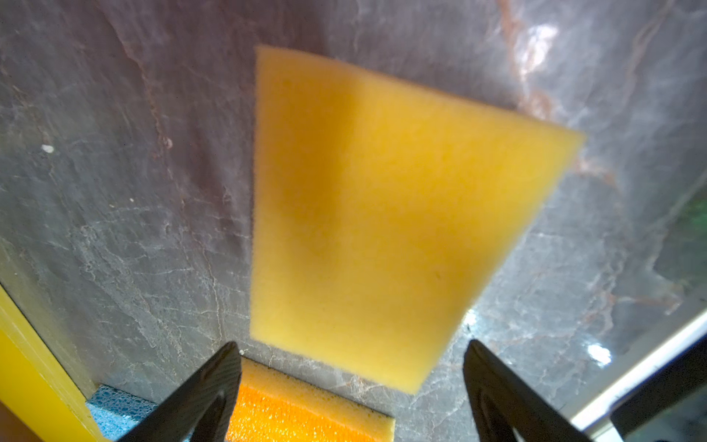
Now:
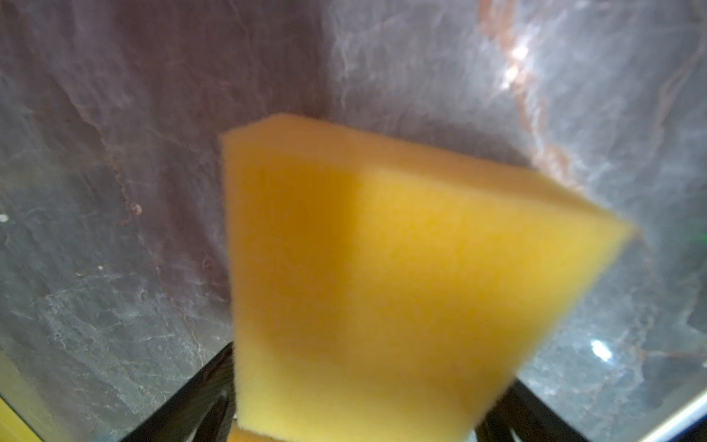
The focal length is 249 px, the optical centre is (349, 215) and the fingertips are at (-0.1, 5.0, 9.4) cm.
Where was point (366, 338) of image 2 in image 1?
[364, 244]
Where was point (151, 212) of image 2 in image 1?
[181, 146]
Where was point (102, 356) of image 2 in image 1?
[127, 288]
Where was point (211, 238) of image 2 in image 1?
[232, 173]
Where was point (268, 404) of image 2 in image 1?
[277, 313]
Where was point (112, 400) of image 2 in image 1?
[133, 333]
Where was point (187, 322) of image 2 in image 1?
[205, 256]
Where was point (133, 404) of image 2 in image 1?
[151, 337]
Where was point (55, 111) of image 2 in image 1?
[103, 47]
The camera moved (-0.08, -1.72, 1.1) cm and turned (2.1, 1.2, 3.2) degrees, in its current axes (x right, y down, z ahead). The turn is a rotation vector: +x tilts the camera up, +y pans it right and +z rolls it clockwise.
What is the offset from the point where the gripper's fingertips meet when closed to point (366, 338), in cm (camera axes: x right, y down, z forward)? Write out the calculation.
Same point in image 1: (364, 244)
Lens distortion: small
Corrected for the turn = (364, 244) rotated by (-2.1, -1.2, -3.2) degrees = (361, 253)
Shift in y = 253 - 338 = -85 px
Pixels from centre = 253 - 215 = 38 px
Depth = (focal length · move down - pixels from centre · move ahead) / shift = (249 · (-1.72) - 38 · 1.1) / (-85) = (-428.28 - 41.8) / (-85) = -470.08 / (-85) = 5.5 cm
Right of the camera = (x - centre x) · depth / focal length = (366 - 349) · 5.5 / 249 = 0.4 cm
Down from the camera = (y - centre y) · depth / focal length = (338 - 215) · 5.5 / 249 = 2.7 cm
From the fingertips = (right, down, depth) - fingertips = (0.4, 2.7, 5.5) - (-0.1, 5.0, 9.4) = (0.5, -2.3, -3.9) cm
Is that point where the fingertips would close? no
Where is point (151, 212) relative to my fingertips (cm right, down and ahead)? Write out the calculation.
Same point in image 1: (181, 146)
Lens distortion: small, but non-square pixels can throw off triangulation
Depth by eye ≈ 8.8 cm
Right of the camera = (x - centre x) · depth / focal length = (151 - 349) · 8.8 / 249 = -7.0 cm
Down from the camera = (y - centre y) · depth / focal length = (212 - 215) · 8.8 / 249 = -0.1 cm
From the fingertips = (right, down, depth) - fingertips = (-7.0, -0.1, 8.8) - (-0.1, 5.0, 9.4) = (-6.9, -5.1, -0.6) cm
Is that point where the fingertips would close? no
